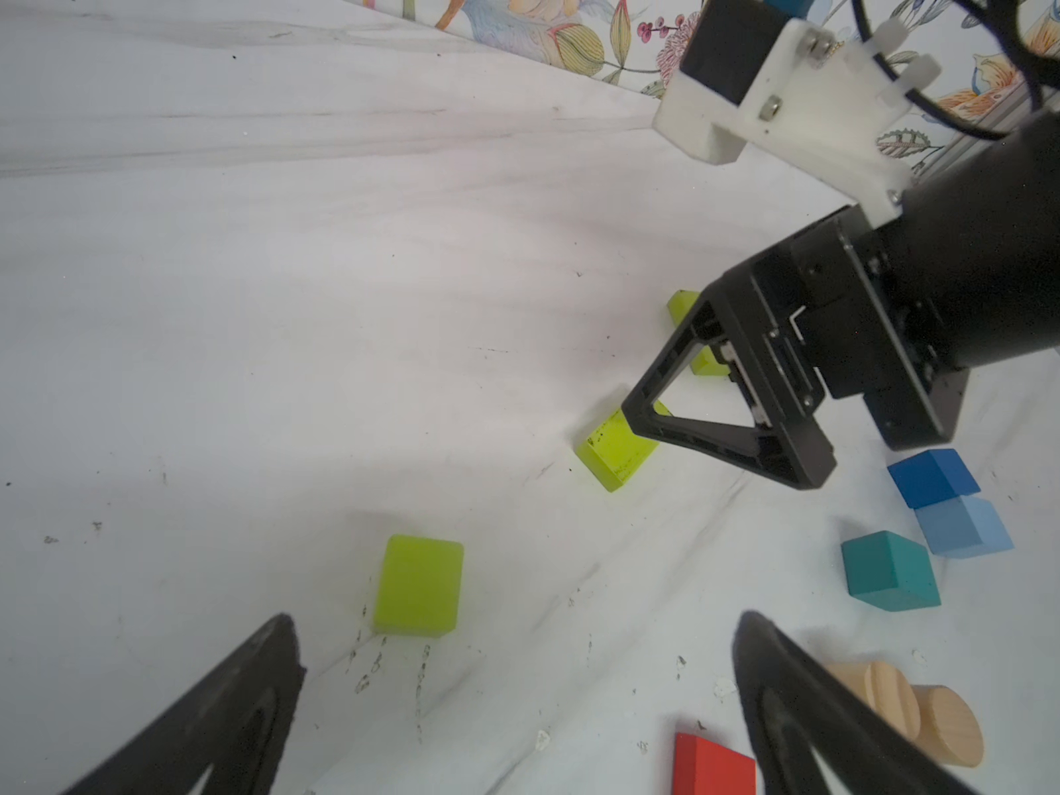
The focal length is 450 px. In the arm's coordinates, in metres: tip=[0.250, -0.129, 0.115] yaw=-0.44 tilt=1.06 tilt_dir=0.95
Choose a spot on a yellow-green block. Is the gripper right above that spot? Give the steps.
Yellow-green block: pixel (416, 605)
Spot straight below the gripper: (432, 668)
Gap right in the picture ≈ -0.013 m
Gap up in the picture ≈ 0.017 m
Picture right, in the arm's axes = (cos(yaw), sin(yaw)) = (cos(-0.44), sin(-0.44)) = (0.905, -0.426)
Picture up, in the arm's axes = (-sin(yaw), cos(yaw)) = (0.426, 0.905)
Move = gap right × picture right + gap up × picture up = -0.013 × (0.905, -0.426) + 0.017 × (0.426, 0.905) = (-0.005, 0.021) m
Goal = tip + move = (0.250, -0.129) + (-0.005, 0.021) = (0.245, -0.108) m
Distance to move = √((-0.005)² + 0.021²) = 0.022 m
Lined up (within 0.02 m)? 0.022 ≥ 0.02, so no
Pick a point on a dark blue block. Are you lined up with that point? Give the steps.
Dark blue block: pixel (933, 478)
Spot straight below the gripper: (432, 668)
Gap right in the picture ≈ 0.325 m
Gap up in the picture ≈ 0.103 m
Picture right, in the arm's axes = (cos(yaw), sin(yaw)) = (cos(-0.44), sin(-0.44)) = (0.905, -0.426)
Picture up, in the arm's axes = (-sin(yaw), cos(yaw)) = (0.426, 0.905)
Move = gap right × picture right + gap up × picture up = 0.325 × (0.905, -0.426) + 0.103 × (0.426, 0.905) = (0.338, -0.045) m
Goal = tip + move = (0.250, -0.129) + (0.338, -0.045) = (0.588, -0.174) m
Distance to move = √(0.338² + (-0.045)²) = 0.341 m
Lined up (within 0.02 m)? 0.341 ≥ 0.02, so no
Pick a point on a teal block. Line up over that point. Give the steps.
Teal block: pixel (884, 561)
Spot straight below the gripper: (432, 668)
Gap right in the picture ≈ 0.244 m
Gap up in the picture ≈ 0.047 m
Picture right, in the arm's axes = (cos(yaw), sin(yaw)) = (cos(-0.44), sin(-0.44)) = (0.905, -0.426)
Picture up, in the arm's axes = (-sin(yaw), cos(yaw)) = (0.426, 0.905)
Move = gap right × picture right + gap up × picture up = 0.244 × (0.905, -0.426) + 0.047 × (0.426, 0.905) = (0.241, -0.061) m
Goal = tip + move = (0.250, -0.129) + (0.241, -0.061) = (0.491, -0.190) m
Distance to move = √(0.241² + (-0.061)²) = 0.249 m
Already lined up (within 0.02 m)? 0.249 ≥ 0.02, so no
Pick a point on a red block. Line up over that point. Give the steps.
Red block: pixel (699, 768)
Spot straight below the gripper: (432, 668)
Gap right in the picture ≈ 0.108 m
Gap up in the picture ≈ -0.033 m
Picture right, in the arm's axes = (cos(yaw), sin(yaw)) = (cos(-0.44), sin(-0.44)) = (0.905, -0.426)
Picture up, in the arm's axes = (-sin(yaw), cos(yaw)) = (0.426, 0.905)
Move = gap right × picture right + gap up × picture up = 0.108 × (0.905, -0.426) + (-0.033) × (0.426, 0.905) = (0.084, -0.076) m
Goal = tip + move = (0.250, -0.129) + (0.084, -0.076) = (0.334, -0.205) m
Distance to move = √(0.084² + (-0.076)²) = 0.113 m
Already lined up (within 0.02 m)? 0.113 ≥ 0.02, so no
